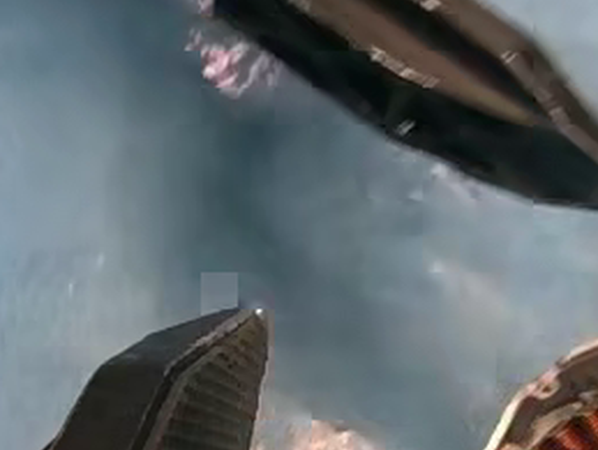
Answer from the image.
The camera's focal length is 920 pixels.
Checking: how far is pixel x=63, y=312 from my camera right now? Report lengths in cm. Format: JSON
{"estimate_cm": 18.7}

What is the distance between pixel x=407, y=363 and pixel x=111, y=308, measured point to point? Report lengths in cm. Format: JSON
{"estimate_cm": 6.0}

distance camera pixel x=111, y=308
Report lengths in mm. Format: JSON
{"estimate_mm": 188}

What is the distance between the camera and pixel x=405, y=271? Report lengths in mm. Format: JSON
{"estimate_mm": 196}

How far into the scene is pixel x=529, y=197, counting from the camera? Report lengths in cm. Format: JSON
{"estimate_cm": 13.7}

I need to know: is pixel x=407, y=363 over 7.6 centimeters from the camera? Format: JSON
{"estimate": true}

